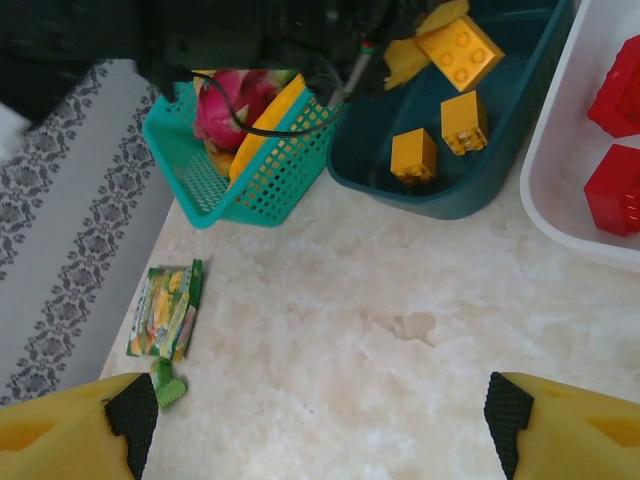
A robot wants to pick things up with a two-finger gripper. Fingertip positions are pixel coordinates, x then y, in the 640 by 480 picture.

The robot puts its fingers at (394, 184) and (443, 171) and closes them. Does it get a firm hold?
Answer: Yes

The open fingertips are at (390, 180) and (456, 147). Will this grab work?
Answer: No

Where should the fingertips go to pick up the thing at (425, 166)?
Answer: [[388, 179], [453, 172]]

